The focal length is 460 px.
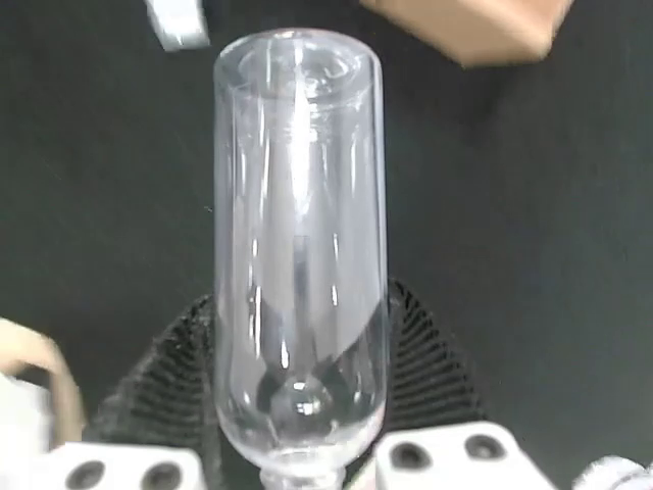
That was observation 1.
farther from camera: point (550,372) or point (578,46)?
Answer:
point (550,372)
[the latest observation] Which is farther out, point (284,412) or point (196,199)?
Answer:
point (196,199)
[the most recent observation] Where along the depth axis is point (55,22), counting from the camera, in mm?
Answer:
166 mm
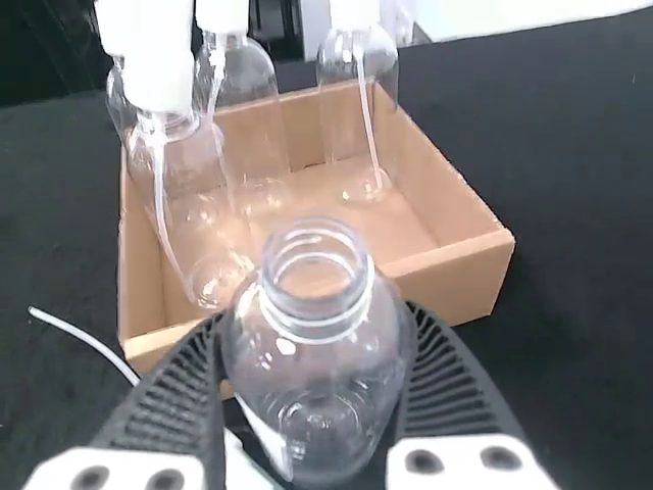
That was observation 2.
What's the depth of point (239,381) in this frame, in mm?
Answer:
108 mm
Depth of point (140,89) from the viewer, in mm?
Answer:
158 mm
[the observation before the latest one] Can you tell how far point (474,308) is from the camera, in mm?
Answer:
264 mm
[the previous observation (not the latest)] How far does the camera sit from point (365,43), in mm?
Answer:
200 mm
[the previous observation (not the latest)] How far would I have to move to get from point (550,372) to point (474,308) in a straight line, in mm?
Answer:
84 mm
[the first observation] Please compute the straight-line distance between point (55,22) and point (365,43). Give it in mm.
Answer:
120 mm
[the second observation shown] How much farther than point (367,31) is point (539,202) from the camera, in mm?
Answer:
46 mm
